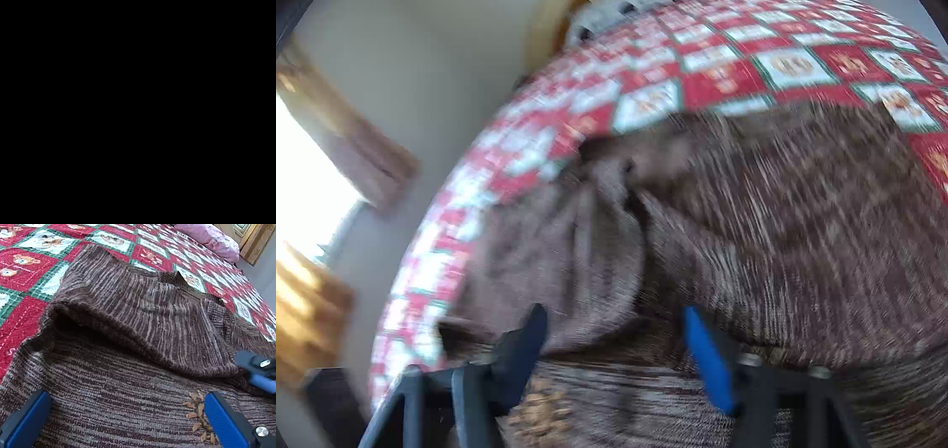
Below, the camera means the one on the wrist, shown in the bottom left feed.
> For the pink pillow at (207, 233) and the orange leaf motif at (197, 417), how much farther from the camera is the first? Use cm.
92.2 cm
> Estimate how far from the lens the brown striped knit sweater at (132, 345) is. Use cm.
13.8 cm
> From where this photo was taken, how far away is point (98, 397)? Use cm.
11.0 cm
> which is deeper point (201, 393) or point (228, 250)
Point (228, 250)
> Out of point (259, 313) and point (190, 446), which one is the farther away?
Point (259, 313)
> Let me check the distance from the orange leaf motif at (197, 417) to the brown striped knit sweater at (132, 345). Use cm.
7.9 cm
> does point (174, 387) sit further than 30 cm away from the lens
No
